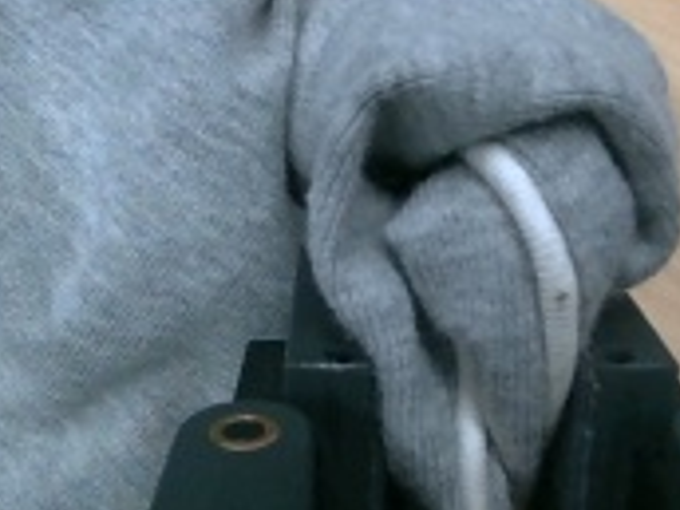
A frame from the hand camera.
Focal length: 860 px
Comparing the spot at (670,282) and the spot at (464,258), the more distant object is the spot at (670,282).
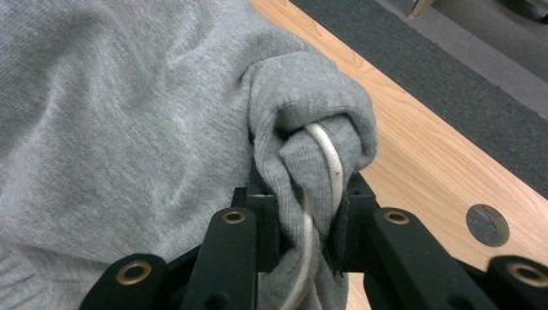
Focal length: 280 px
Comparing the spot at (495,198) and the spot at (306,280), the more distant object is the spot at (495,198).
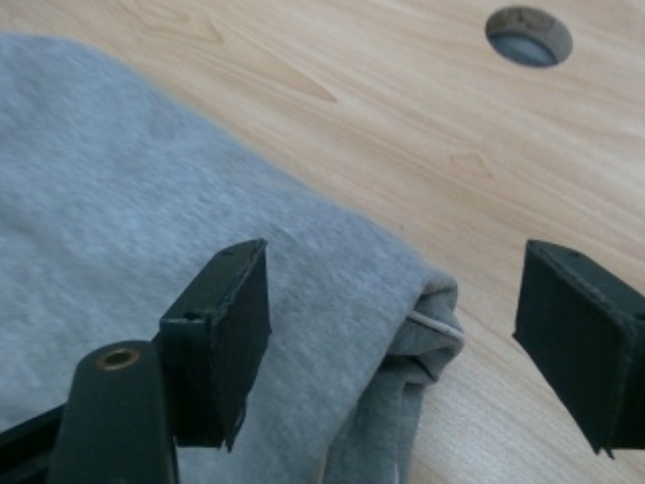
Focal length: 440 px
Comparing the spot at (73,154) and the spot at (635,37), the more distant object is the spot at (635,37).
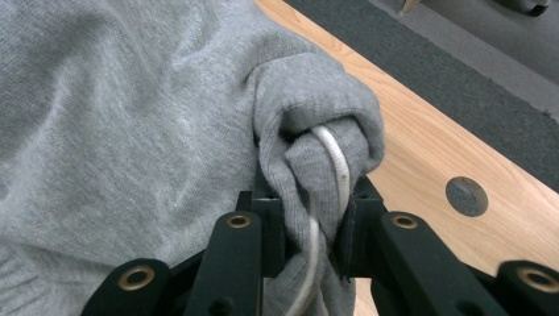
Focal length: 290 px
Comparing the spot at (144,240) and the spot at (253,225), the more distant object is the spot at (144,240).
